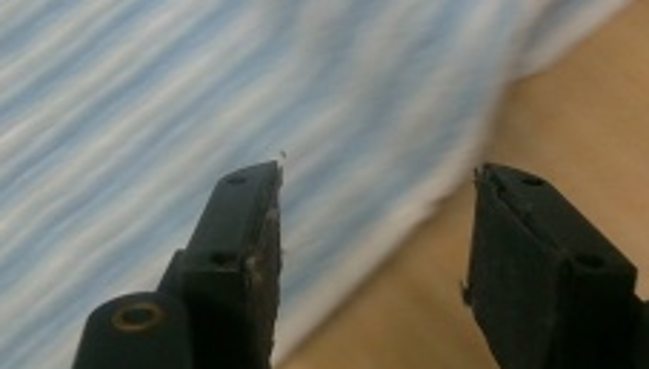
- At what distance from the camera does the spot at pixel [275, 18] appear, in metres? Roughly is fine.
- Estimated at 0.18 metres.
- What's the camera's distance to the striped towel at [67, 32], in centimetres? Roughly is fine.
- It's roughly 18 centimetres from the lens.
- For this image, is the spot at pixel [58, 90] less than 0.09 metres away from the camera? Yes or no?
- No
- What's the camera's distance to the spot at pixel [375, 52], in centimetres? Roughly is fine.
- 18 centimetres, roughly.
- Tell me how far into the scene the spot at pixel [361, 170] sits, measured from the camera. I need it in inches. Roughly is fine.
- The spot at pixel [361, 170] sits about 7 inches away.
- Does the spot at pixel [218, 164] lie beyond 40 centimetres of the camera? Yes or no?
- No
